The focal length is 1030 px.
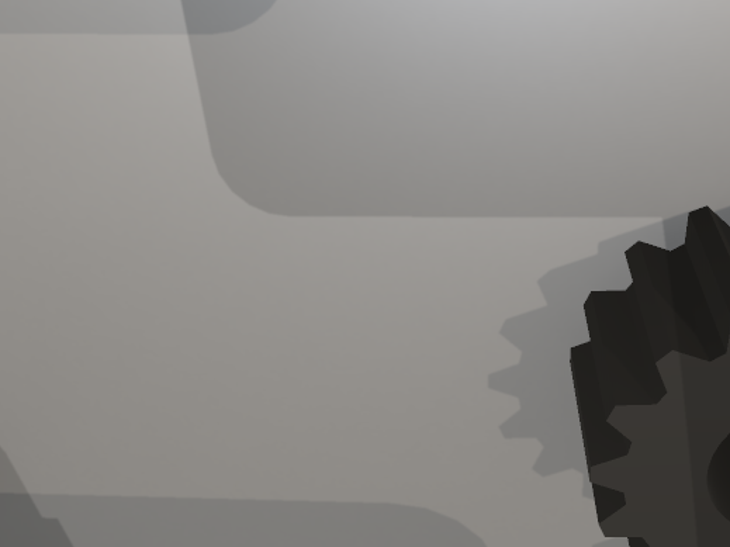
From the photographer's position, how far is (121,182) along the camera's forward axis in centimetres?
9.0

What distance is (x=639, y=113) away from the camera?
0.083 meters

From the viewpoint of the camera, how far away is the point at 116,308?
0.097 meters

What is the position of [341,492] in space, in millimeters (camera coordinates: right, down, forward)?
(-2, 23, 108)

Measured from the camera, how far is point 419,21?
0.263 ft

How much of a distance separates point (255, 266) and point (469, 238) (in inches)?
0.76

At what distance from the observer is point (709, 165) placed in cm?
8.5

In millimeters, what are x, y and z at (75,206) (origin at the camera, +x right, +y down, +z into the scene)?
(-25, -6, 91)

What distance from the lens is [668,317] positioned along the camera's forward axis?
80 millimetres

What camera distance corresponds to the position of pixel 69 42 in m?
0.083

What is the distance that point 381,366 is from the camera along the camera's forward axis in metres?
0.099

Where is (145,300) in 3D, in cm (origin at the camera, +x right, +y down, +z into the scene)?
(-2.0, 0.2, 9.6)

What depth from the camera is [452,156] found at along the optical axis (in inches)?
3.39
